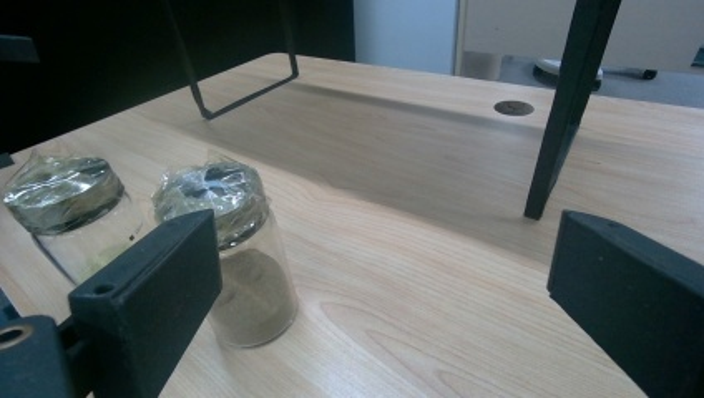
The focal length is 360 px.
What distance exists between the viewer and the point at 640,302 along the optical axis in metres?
0.07

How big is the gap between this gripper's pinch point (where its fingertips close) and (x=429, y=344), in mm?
120

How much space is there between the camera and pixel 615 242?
0.246 ft

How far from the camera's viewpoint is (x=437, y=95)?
0.49 meters

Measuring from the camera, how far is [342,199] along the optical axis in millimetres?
318

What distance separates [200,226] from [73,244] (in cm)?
14.9

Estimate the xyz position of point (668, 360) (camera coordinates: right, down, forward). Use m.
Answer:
(0.058, 0.030, 0.066)

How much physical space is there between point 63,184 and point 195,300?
14.5 centimetres

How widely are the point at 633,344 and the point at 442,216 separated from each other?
217mm

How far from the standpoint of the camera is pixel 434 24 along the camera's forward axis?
169.8cm

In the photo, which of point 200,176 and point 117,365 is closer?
point 117,365

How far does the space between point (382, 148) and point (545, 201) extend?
0.17 metres

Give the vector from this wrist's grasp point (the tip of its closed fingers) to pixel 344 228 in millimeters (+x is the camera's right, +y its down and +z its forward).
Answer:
(-15, 16, 176)

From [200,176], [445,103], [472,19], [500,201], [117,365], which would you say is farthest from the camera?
[472,19]

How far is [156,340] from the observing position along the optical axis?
0.07 metres

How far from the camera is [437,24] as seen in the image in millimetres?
1691

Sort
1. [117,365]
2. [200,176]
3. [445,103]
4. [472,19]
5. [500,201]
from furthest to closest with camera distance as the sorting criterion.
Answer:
[472,19] → [445,103] → [500,201] → [200,176] → [117,365]

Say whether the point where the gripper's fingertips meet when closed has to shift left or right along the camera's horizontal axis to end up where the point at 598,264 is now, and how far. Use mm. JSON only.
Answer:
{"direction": "right", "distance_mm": 45}

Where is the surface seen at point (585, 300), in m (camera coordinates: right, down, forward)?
(0.054, 0.024, 0.084)

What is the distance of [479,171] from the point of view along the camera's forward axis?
1.094 ft

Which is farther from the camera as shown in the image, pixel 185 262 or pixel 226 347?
pixel 226 347

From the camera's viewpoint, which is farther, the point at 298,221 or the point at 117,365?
the point at 298,221

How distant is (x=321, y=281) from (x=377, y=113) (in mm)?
274

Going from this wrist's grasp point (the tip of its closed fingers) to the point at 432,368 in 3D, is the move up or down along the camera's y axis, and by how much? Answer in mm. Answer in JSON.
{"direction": "down", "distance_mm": 83}

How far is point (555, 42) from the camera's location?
1.47 meters

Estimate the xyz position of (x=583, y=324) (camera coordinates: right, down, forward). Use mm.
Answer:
(55, 30, 85)

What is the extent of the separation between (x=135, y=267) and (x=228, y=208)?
3.47 inches
